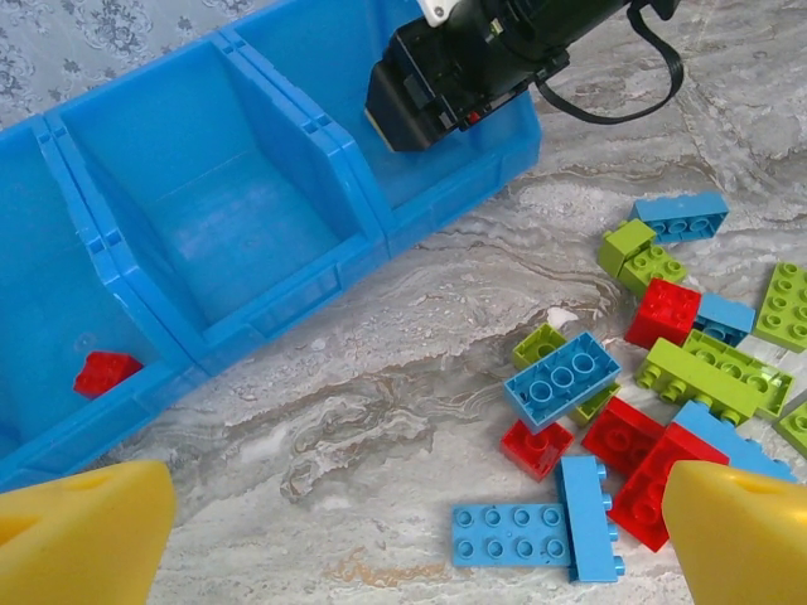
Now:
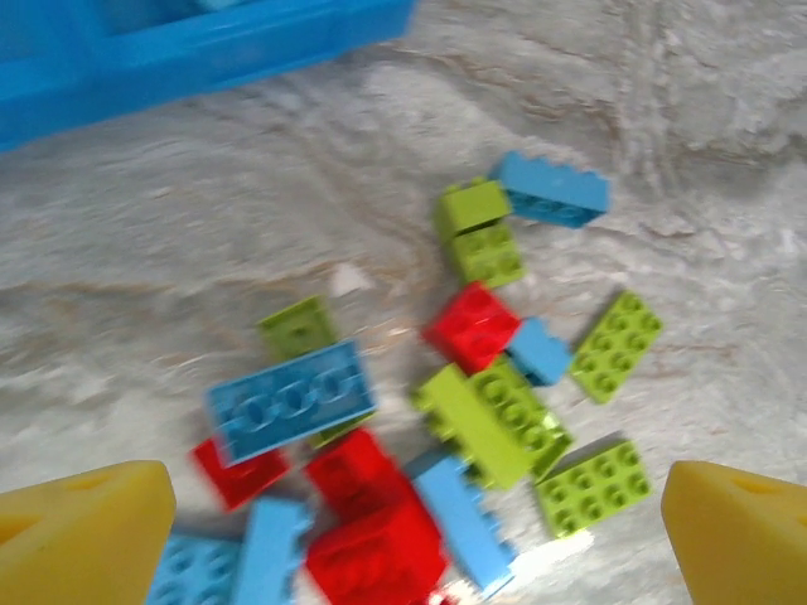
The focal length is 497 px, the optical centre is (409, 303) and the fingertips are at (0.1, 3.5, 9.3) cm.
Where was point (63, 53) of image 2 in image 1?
[374, 225]
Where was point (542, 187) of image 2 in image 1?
[671, 211]
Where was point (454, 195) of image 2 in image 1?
[611, 236]
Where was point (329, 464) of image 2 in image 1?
[600, 429]
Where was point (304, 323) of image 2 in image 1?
[544, 343]
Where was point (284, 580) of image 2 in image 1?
[605, 513]
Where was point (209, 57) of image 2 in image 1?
[437, 208]
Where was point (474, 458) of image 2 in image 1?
[712, 399]
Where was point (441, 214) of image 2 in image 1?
[607, 254]
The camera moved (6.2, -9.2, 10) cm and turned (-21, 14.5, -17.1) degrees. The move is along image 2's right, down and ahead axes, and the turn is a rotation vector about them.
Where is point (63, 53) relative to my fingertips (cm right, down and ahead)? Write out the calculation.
Same point in image 1: (374, 225)
Lens distortion: small
With the camera's turn undone = (374, 225) rotated by (21, -14.5, 17.1) degrees = (289, -21)
Disparity in x = 289 - 63 = 226 px
Pixels from centre = 289 - 409 = -120 px
Depth = (focal length × move right - pixels from centre × move ahead) / disparity = (497 × 6.2 - (-120) × 10) / 226 = (3081.4 - (-1200)) / 226 = 4281.4 / 226 = 18.9 cm
Right of the camera ≈ -13.4 cm
Down from the camera ≈ -9.7 cm
Offset = (right, down, depth) - fingertips = (-13.4, -9.7, 18.9) - (0.1, 3.5, 9.3) = (-13.5, -13.2, 9.6) cm
Would the fingertips close on that exact spot? no
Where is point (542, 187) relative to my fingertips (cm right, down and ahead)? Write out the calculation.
Same point in image 1: (671, 211)
Lens distortion: small
With the camera's turn undone = (671, 211) rotated by (21, -14.5, 17.1) degrees = (588, 92)
Disparity in y = 92 - 187 = -95 px
Pixels from centre = 92 - 303 = -211 px
Depth = (focal length × move down - pixels from centre × move ahead) / disparity = (497 × (-9.2) - (-211) × 10) / (-95) = (-4572.4 - (-2110)) / (-95) = -2462.4 / (-95) = 25.9 cm
Right of the camera = (x - centre x) × depth / focal length = (542 - 409) × 25.9 / 497 = 6.9 cm
Down from the camera = (y - centre y) × depth / focal length = (187 - 303) × 25.9 / 497 = -6.0 cm
Offset = (right, down, depth) - fingertips = (6.9, -6.0, 25.9) - (0.1, 3.5, 9.3) = (6.8, -9.5, 16.6) cm
Would the fingertips close on that exact spot? no
